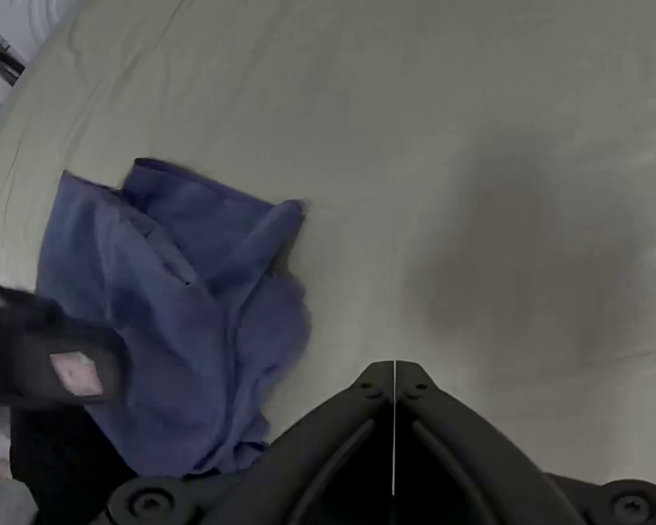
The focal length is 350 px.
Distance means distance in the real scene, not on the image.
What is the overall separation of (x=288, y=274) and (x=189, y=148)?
6.14 inches

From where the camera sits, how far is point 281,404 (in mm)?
203

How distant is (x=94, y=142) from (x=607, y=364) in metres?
0.52

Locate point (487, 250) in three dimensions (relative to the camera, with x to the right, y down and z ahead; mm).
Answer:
(89, -5, 183)

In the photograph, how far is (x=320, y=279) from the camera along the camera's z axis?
21.4 centimetres

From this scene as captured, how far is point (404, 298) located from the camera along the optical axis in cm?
19.3

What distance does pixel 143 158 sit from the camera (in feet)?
0.96

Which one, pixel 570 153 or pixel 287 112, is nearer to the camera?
pixel 570 153

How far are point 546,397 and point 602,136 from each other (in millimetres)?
171

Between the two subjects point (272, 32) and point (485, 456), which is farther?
point (272, 32)

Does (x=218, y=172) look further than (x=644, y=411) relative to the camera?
Yes

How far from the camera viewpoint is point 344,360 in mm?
197

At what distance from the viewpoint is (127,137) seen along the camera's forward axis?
32.5 centimetres

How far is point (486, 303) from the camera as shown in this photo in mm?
176

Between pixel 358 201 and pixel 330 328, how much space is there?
0.08 metres

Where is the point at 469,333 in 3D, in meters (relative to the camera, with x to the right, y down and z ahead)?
(0.074, 0.040, 0.176)

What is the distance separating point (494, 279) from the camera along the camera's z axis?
0.18 m
